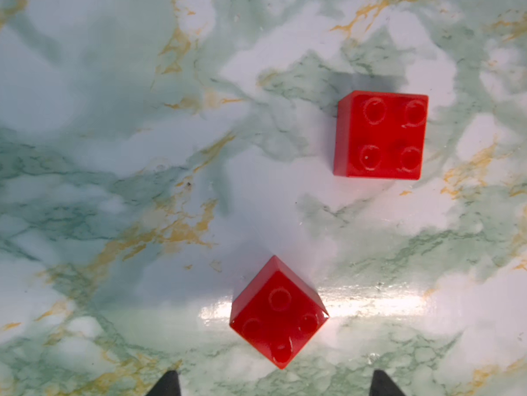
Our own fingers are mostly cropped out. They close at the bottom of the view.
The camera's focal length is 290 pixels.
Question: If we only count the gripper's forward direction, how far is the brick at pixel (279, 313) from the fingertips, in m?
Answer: I'd say 0.03 metres.

